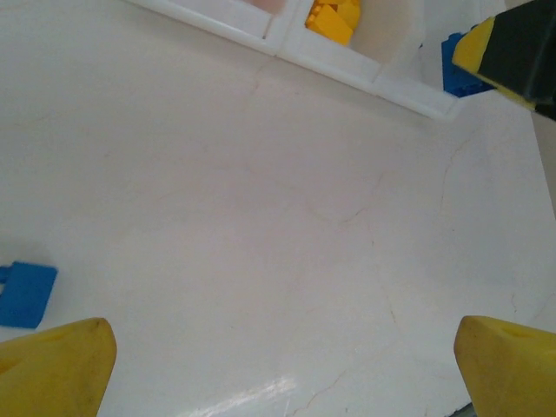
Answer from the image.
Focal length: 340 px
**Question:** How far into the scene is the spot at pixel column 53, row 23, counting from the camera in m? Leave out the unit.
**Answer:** 0.228

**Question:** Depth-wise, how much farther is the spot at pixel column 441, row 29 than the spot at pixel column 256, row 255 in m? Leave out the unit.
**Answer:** 0.144

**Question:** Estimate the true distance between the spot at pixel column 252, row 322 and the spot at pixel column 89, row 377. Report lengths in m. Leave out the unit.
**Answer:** 0.188

